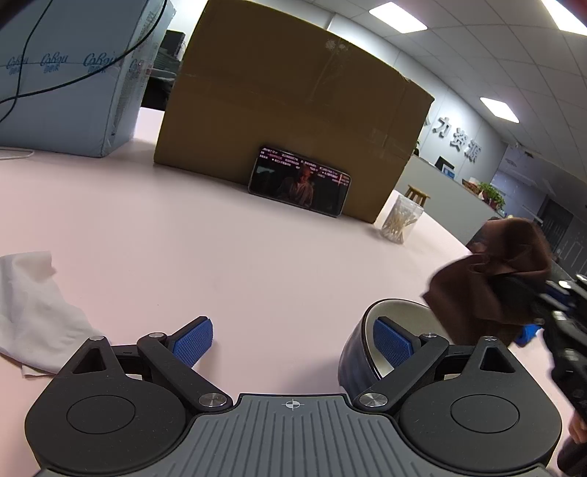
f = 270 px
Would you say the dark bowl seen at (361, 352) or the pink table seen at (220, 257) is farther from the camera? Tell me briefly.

The pink table sits farther back.

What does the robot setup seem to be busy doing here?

Moving a soft brown item near a bowl

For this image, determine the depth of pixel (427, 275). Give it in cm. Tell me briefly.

39.2 cm, roughly.

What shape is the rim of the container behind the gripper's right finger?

The rim is round.

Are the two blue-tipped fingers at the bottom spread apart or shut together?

They are open, with a wide gap between them.

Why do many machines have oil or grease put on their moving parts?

It reduces friction and wear so the parts move smoothly.

